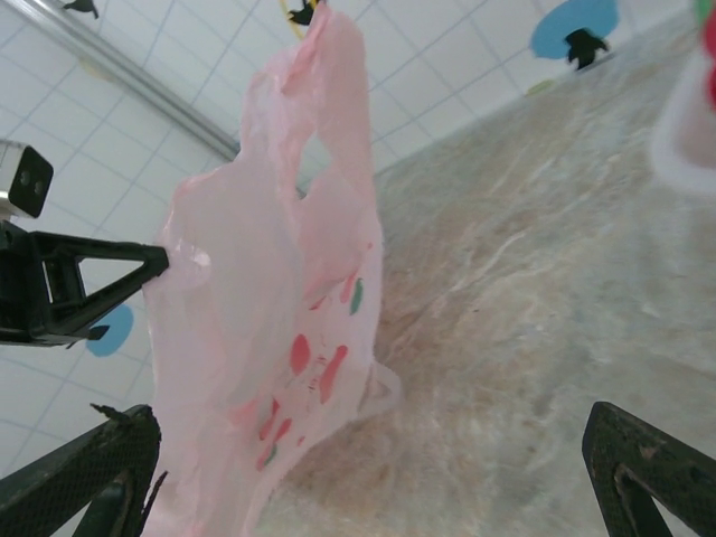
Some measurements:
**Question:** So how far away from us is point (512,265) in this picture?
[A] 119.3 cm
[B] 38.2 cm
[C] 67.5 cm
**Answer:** [B] 38.2 cm

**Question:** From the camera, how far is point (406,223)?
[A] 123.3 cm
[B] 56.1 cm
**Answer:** [B] 56.1 cm

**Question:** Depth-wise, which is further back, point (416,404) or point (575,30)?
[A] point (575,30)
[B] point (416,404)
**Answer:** [A] point (575,30)

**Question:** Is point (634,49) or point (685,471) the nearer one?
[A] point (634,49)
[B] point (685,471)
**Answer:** [B] point (685,471)

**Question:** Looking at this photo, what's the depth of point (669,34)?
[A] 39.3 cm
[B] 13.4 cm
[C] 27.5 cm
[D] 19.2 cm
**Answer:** [A] 39.3 cm

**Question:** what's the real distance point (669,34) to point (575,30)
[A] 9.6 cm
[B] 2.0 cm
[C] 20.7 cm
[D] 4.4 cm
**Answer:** [A] 9.6 cm

